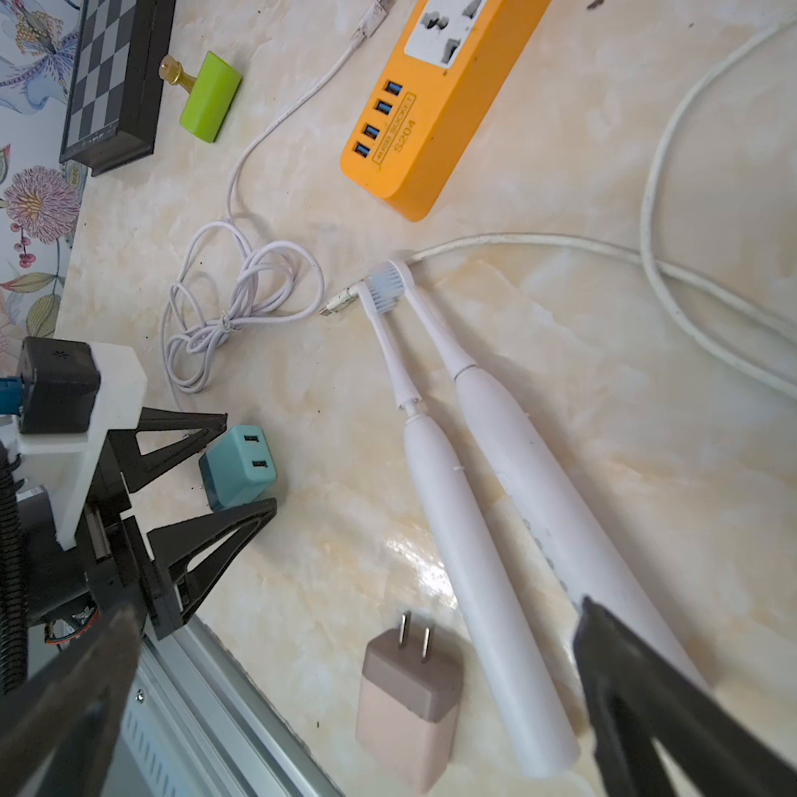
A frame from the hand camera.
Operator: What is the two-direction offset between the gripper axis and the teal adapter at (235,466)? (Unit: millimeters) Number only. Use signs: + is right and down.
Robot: [-77, +80]
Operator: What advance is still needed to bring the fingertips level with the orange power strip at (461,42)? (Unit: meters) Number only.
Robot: 0.188
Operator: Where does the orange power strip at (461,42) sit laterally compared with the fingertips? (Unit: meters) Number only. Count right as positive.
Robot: +0.047
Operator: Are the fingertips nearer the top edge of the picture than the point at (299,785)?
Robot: yes
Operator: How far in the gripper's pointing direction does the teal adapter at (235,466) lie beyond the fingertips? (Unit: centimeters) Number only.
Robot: 16.4
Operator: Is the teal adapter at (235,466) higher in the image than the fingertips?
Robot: yes
